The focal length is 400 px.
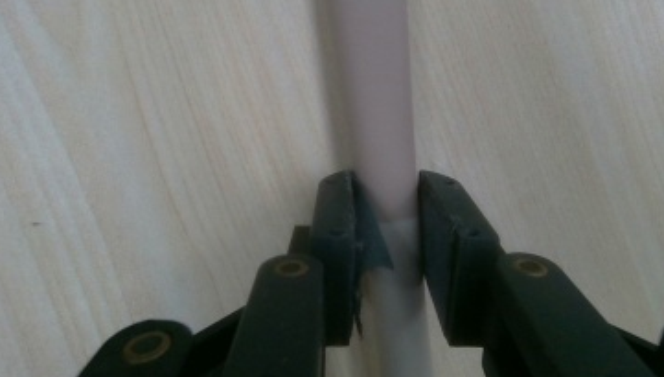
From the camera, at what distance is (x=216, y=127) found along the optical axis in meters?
0.111

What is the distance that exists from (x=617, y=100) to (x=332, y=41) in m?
0.091

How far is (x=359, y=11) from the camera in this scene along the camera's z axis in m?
0.087

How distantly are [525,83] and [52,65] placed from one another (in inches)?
5.25

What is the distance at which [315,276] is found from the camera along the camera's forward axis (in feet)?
0.222

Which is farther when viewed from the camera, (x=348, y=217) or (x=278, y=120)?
(x=278, y=120)

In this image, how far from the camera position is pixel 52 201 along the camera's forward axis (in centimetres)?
10.8

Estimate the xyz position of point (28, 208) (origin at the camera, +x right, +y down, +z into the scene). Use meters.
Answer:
(-0.080, 0.005, 0.108)

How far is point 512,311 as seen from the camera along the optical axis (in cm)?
6.0

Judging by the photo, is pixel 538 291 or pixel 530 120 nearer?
pixel 538 291

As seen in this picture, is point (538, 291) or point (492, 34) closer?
point (538, 291)

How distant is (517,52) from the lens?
11.7 cm

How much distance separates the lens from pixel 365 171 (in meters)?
0.091

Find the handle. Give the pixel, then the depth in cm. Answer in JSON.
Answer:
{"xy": [370, 67], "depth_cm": 8.8}

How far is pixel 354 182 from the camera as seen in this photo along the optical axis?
93 mm

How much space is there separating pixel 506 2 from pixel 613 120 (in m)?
0.050

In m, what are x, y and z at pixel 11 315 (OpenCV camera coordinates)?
(-0.083, 0.033, 0.108)

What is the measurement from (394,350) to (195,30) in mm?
98
